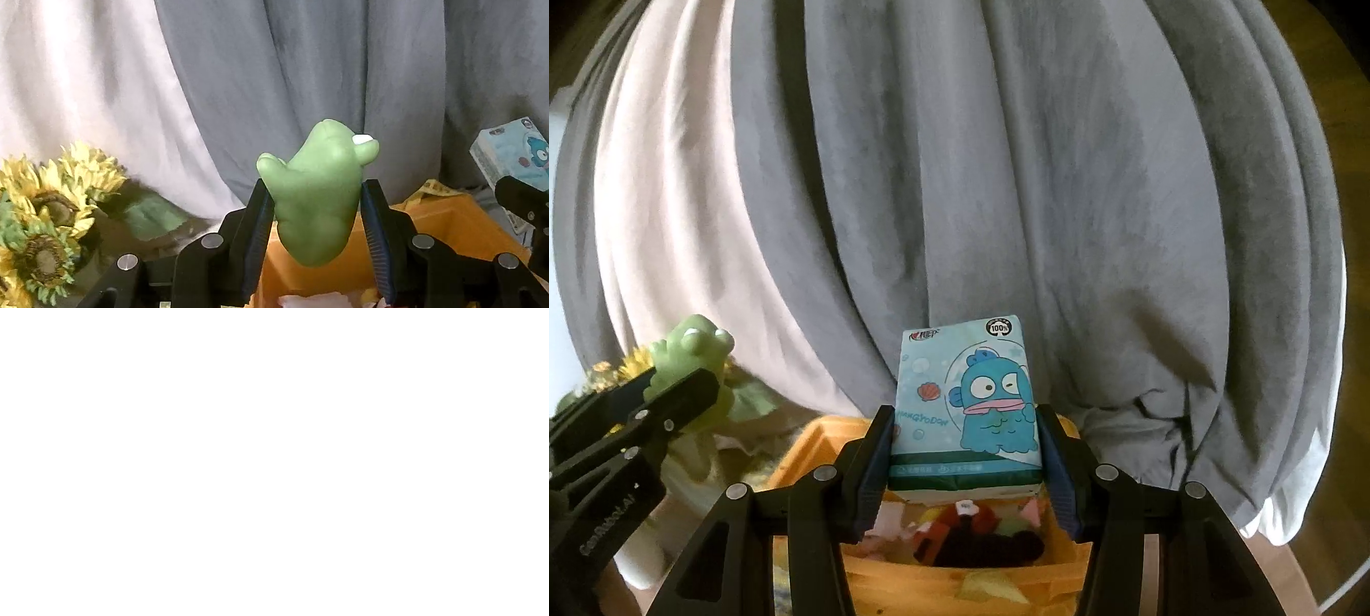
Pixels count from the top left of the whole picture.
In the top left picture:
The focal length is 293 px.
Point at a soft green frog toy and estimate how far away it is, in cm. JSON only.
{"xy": [318, 197], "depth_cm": 10.9}
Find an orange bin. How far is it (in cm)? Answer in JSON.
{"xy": [458, 221], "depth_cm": 33.6}
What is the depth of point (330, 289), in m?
0.35
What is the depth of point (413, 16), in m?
0.28
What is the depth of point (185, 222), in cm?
33.3
